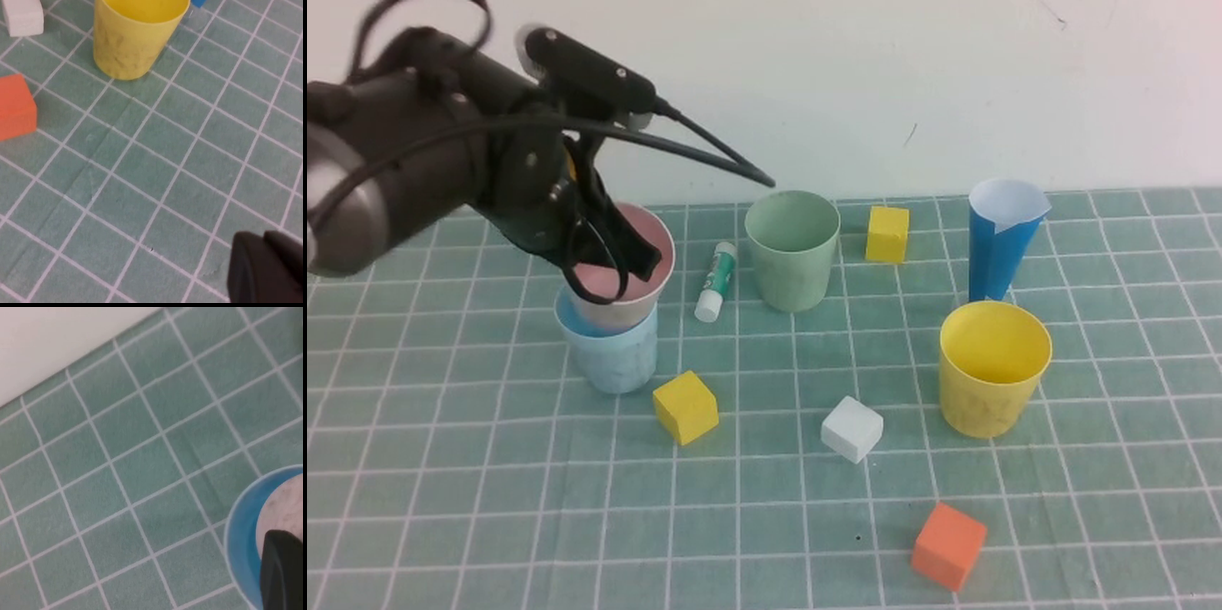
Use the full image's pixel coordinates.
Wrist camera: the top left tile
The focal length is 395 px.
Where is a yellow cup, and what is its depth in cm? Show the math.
Position in the image: (138, 31)
Edges: (94, 34), (172, 34)
Size in the image = 172 - 94 = 78 px
Real size: about 6.8 cm
Distance from the camera = focal length * real size / size in the image = 395 * 6.8 / 78 = 34.4 cm
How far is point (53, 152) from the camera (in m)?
0.339
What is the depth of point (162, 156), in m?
0.358
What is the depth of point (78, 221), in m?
0.314
